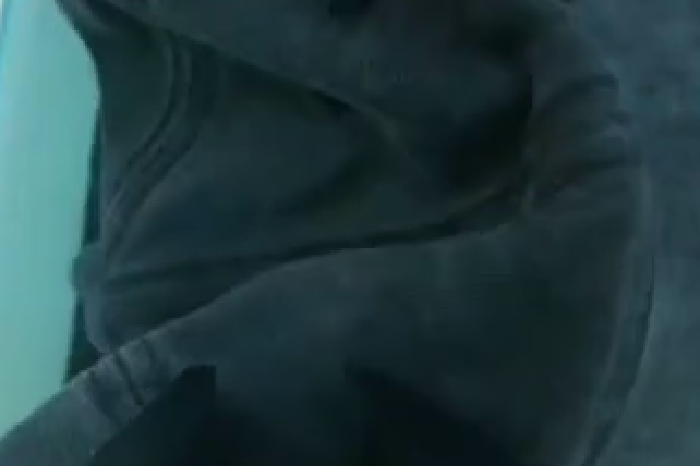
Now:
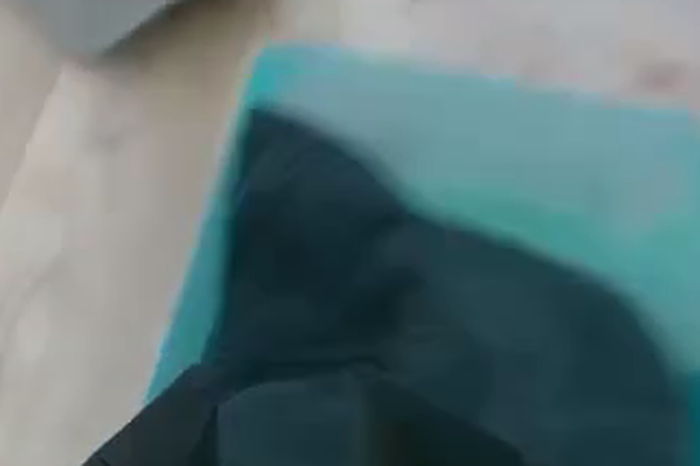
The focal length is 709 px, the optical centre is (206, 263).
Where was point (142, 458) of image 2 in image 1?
on the gripper
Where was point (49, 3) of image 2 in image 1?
out of view
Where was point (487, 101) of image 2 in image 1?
out of view
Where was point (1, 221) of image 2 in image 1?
out of view
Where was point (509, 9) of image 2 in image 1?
out of view
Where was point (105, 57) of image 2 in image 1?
out of view
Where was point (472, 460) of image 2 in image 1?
on the gripper
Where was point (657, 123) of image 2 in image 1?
out of view
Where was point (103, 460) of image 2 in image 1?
on the gripper
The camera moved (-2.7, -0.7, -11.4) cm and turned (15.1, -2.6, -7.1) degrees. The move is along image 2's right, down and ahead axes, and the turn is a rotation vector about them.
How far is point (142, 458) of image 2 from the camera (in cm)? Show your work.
Same point in image 1: it moves with the camera, so can't triangulate
Estimated depth: about 7.5 cm
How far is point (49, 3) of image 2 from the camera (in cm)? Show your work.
Same point in image 1: out of view, so can't triangulate
Estimated depth: about 37.9 cm
